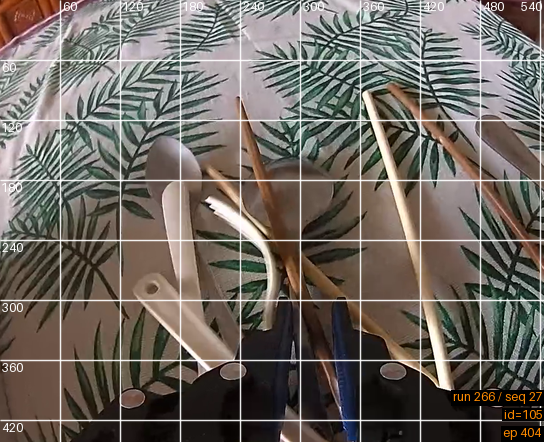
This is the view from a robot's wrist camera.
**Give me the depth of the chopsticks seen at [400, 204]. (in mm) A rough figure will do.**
153mm

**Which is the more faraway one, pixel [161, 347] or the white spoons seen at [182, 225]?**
the white spoons seen at [182, 225]

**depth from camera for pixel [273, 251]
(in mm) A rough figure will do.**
144mm

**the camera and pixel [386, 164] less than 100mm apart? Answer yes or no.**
no

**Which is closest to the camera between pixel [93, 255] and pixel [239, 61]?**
pixel [93, 255]

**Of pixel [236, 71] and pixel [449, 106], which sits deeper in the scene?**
pixel [236, 71]

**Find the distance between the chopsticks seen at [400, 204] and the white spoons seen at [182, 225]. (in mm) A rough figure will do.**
106mm

